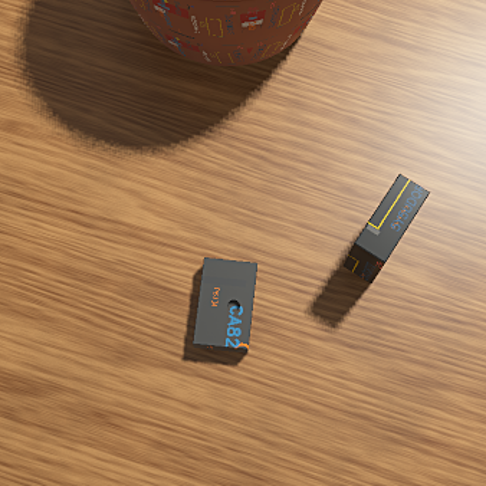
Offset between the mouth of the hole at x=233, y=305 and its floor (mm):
4
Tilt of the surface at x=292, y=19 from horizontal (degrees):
82
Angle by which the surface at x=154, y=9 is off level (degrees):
84
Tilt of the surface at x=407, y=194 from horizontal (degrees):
0
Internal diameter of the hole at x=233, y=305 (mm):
9
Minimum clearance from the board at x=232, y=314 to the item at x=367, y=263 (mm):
63
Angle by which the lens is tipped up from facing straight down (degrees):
17
